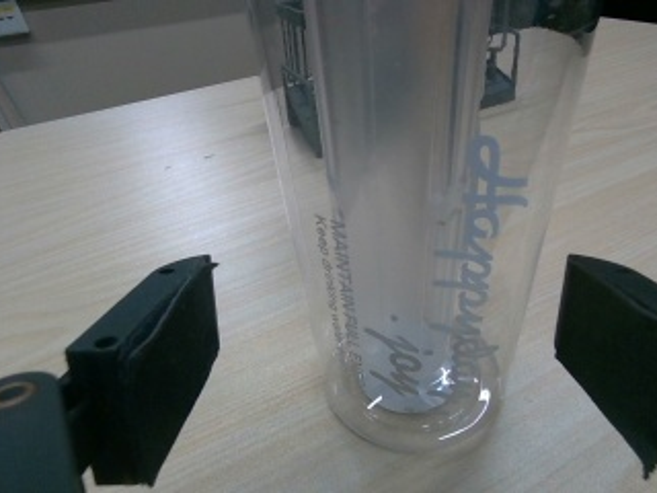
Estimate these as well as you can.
[INFO] est. distance the spot at (169, 187) to the spot at (241, 424) (cm): 21.3
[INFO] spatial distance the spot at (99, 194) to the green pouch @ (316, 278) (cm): no green pouch in view
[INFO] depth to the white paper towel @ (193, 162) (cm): not in this picture
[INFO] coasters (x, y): not in the image
[INFO] 3D distance between the spot at (269, 224) and the tumbler @ (419, 237) (cm): 18.8
